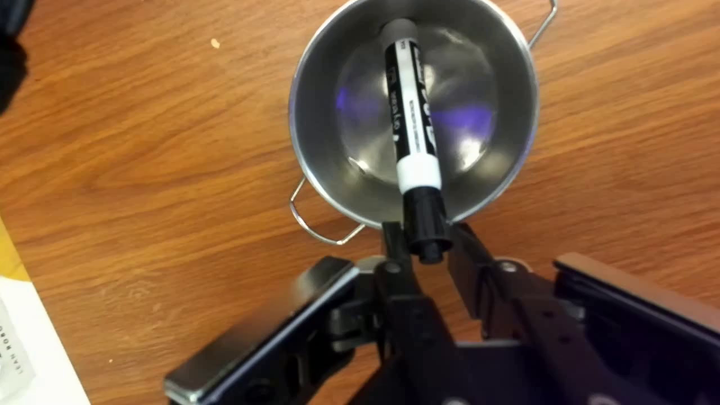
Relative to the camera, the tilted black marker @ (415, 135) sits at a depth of 7 inches.
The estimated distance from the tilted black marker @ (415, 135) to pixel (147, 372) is 10 inches.
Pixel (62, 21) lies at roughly 10 inches from the camera.
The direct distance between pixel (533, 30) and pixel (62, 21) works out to 11 inches.
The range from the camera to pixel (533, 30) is 8 inches.
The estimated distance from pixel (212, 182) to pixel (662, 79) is 10 inches.
